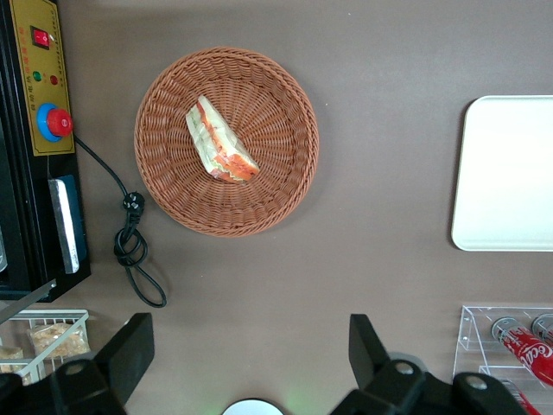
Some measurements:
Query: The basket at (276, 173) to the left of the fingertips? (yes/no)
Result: no
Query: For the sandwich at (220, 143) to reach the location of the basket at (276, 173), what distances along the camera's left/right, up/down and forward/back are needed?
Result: right 7.7 cm, down 2.9 cm, forward 10.8 cm
